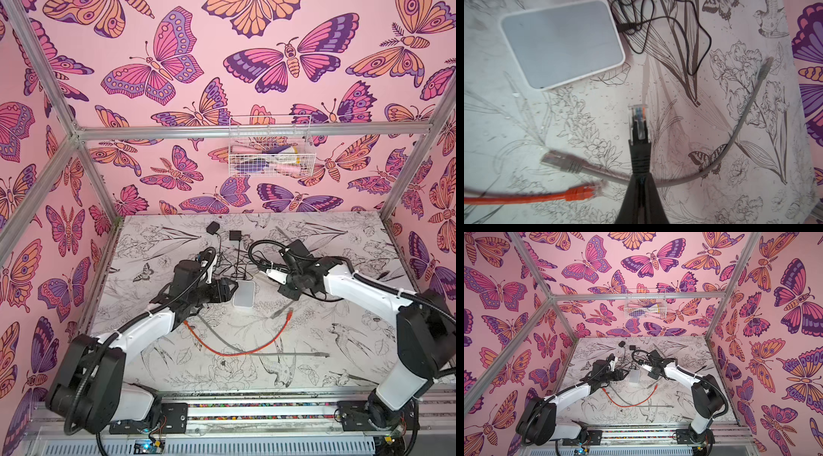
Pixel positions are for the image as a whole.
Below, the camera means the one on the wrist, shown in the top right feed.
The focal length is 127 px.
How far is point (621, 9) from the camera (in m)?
0.160
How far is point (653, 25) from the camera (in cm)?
17.9
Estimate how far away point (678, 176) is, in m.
0.211
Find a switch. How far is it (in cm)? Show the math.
Location: (561, 44)
Edge pixels: (512, 56), (615, 23)
Size in the image = √((615 − 512)² + (56 − 23)²) = 108 px
Real size ≈ 10.5 cm
Depth = focal length × real size / size in the image = 127 × 10.5 / 108 = 12.3 cm
